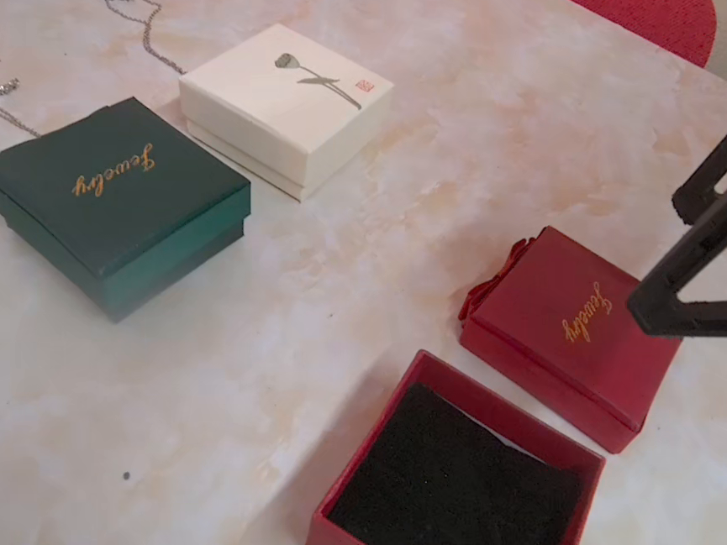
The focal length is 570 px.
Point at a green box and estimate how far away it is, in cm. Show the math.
Position in the image: (110, 191)
Endpoints: (72, 123), (178, 278)
Apparent span = √((178 − 72)² + (278 − 123)²) = 188 px
Actual span ≈ 8.8 cm
Depth = focal length × actual span / apparent span = 570 × 8.8 / 188 = 26.7 cm
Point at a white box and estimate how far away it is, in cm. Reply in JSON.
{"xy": [284, 104], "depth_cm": 30.5}
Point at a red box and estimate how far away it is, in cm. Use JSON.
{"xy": [553, 328], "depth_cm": 26.1}
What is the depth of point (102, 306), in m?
0.241
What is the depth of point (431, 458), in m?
0.216
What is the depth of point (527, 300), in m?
0.270
